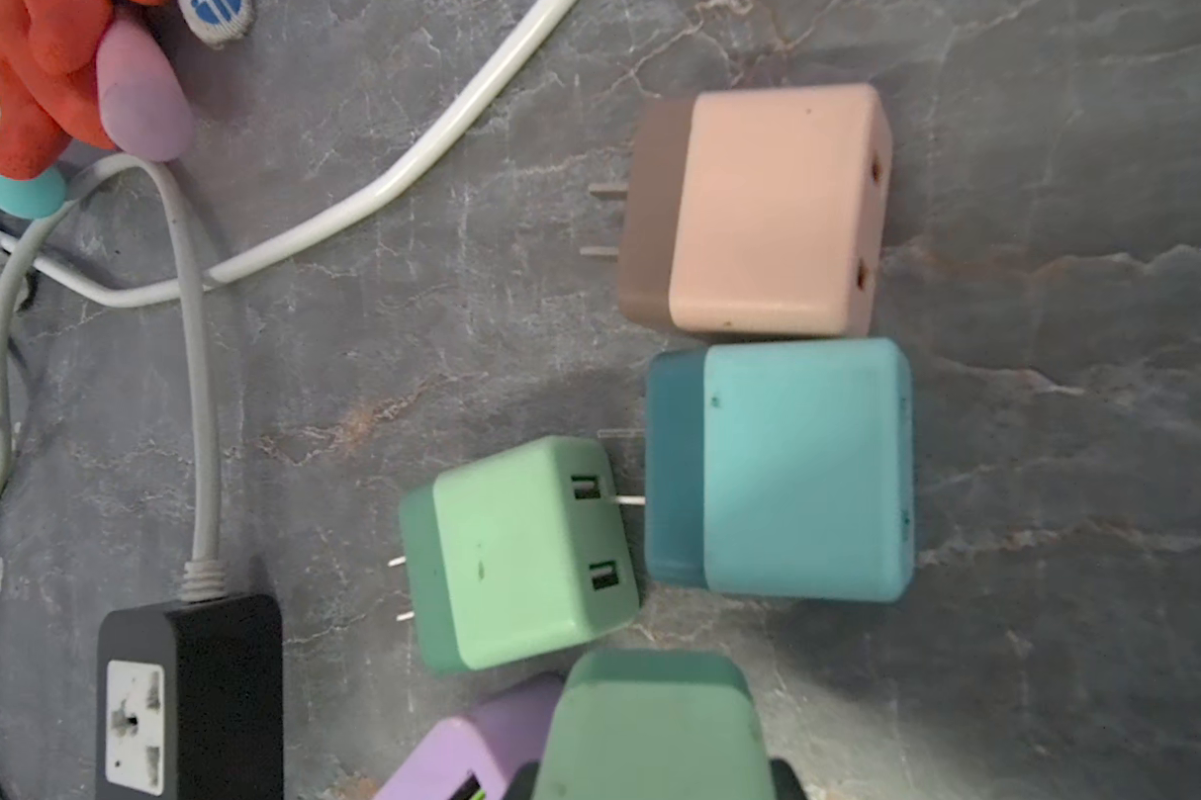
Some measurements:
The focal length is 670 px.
Prompt: Would a person facing the camera see the green plug at [521, 576] to the left of the teal plug at [779, 427]?
Response: No.

Prompt: Sweeping a sheet leftward across the whole view, which ends up covered first: the green plug at [521, 576] or the teal plug at [779, 427]?
Response: The teal plug.

Prompt: Suppose the image is rotated 180 degrees. Which of the green plug at [521, 576] or the teal plug at [779, 427] would end up nearer the top edge?
Response: The green plug.

Prompt: Measuring distance in pixels from the image's bottom edge, which of the teal plug at [779, 427] or the green plug at [521, 576] is closer?
Response: The green plug.

